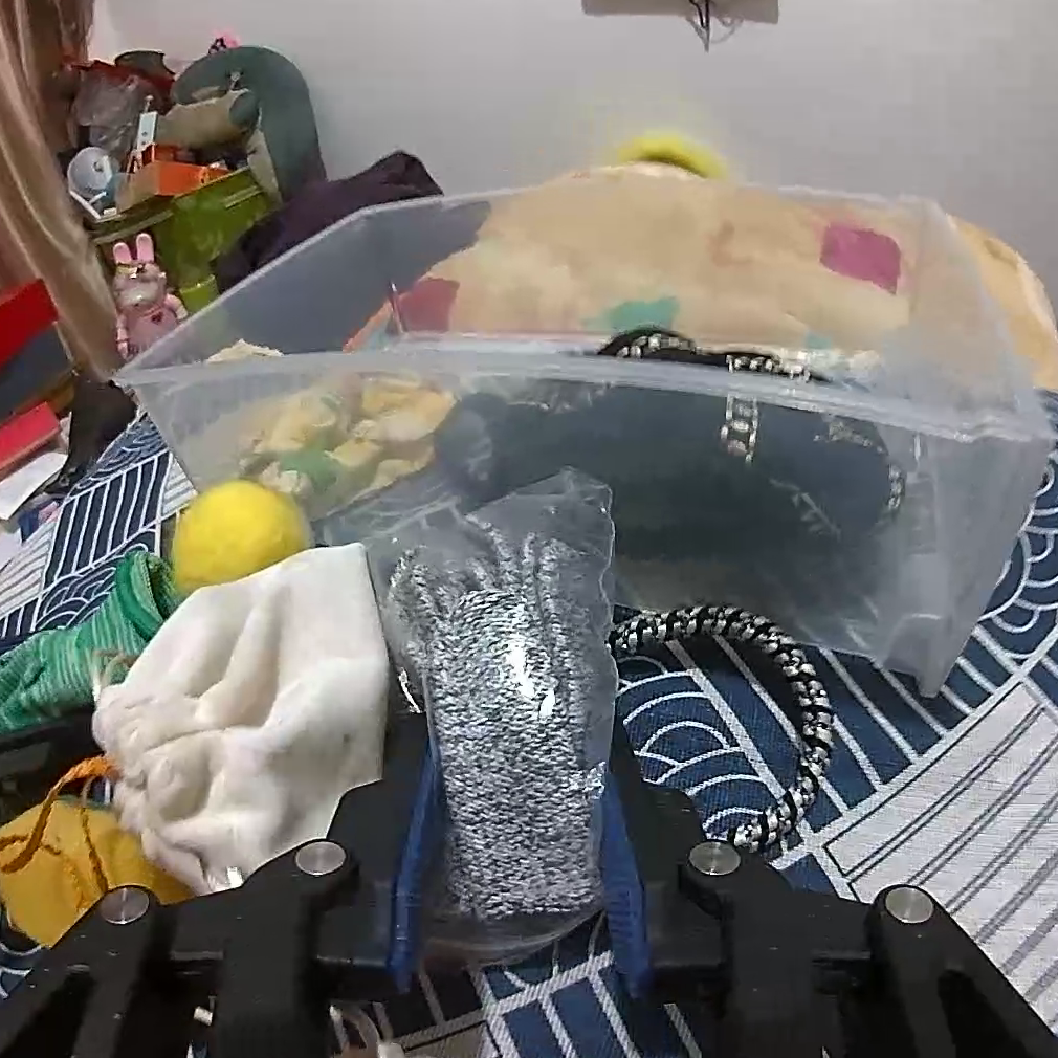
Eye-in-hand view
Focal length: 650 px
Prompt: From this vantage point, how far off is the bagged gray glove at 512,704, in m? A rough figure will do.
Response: 0.11 m

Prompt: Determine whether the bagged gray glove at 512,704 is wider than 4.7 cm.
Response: no

